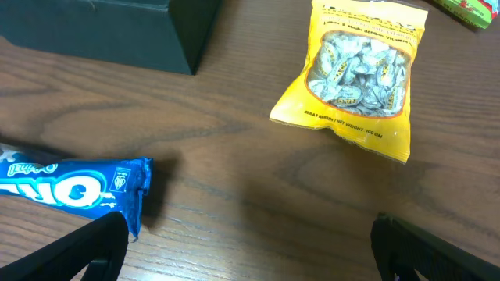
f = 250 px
1. Would the Oreo packet near (x=91, y=188) survive a crop that discards the right half of the image?
yes
2. Would tapping the Oreo packet near (x=91, y=188) from the left move it closer to the middle of the image?
yes
